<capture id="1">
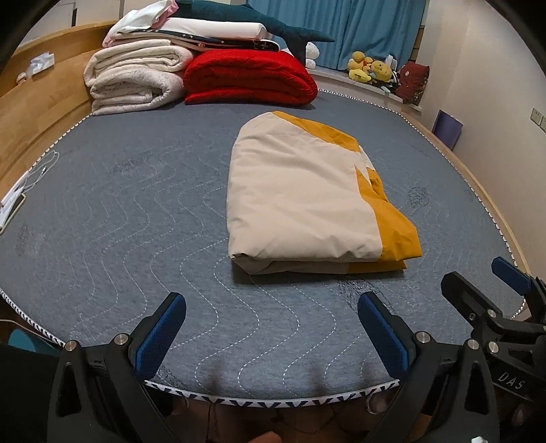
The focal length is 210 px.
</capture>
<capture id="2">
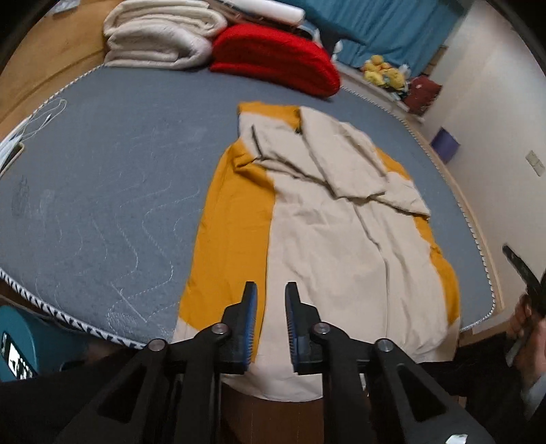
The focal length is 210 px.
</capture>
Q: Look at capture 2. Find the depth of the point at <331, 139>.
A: 0.517 m
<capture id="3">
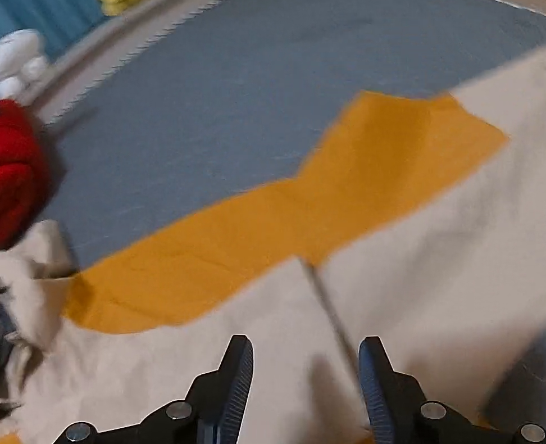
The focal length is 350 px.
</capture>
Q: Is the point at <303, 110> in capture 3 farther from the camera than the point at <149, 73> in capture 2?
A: no
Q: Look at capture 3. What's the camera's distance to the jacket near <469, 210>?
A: 0.211 m
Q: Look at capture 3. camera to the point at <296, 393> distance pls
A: 0.193 m
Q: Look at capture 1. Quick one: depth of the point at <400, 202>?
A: 0.527 m
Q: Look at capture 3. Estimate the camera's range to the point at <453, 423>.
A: 0.071 m
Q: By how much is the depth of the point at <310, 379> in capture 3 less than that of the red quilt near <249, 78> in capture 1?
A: 0.509 m
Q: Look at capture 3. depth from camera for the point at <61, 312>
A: 0.280 m
